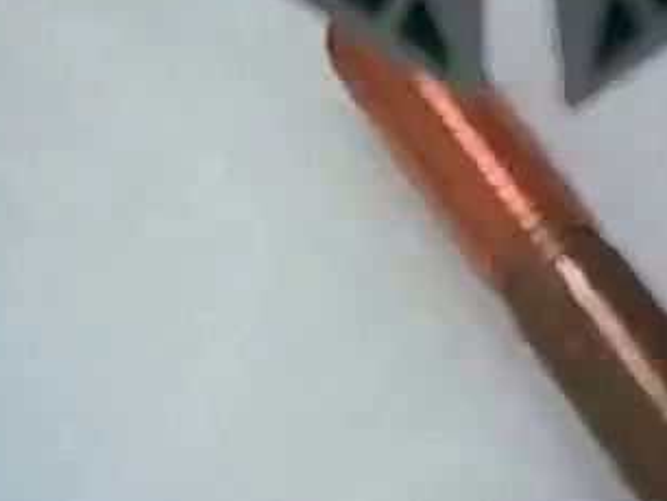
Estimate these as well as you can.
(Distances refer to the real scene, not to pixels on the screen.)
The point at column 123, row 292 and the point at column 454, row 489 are three inches apart.
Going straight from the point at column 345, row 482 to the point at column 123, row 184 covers three inches.
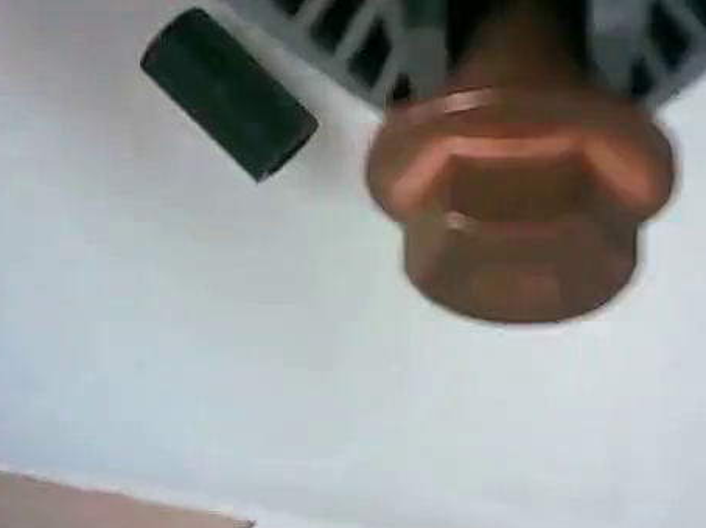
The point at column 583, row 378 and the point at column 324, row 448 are five inches apart.
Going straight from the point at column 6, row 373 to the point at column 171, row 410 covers two inches.
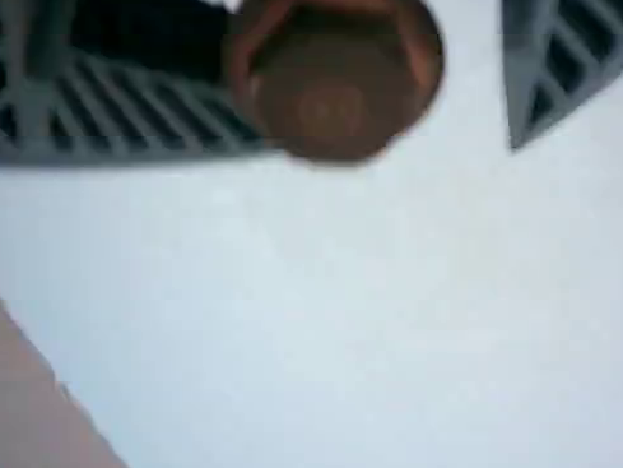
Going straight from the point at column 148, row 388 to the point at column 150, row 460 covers one inch.
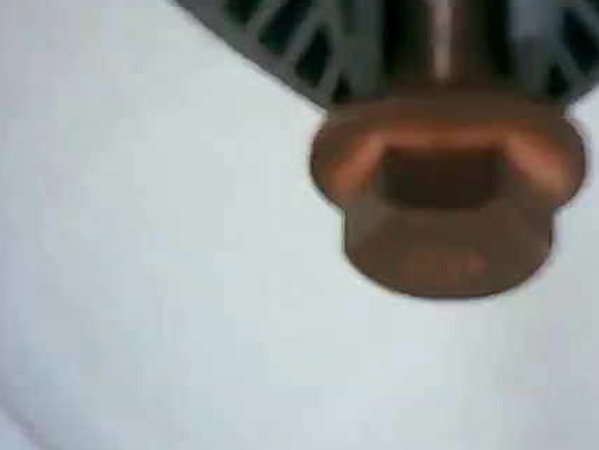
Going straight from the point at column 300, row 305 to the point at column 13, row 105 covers four inches.
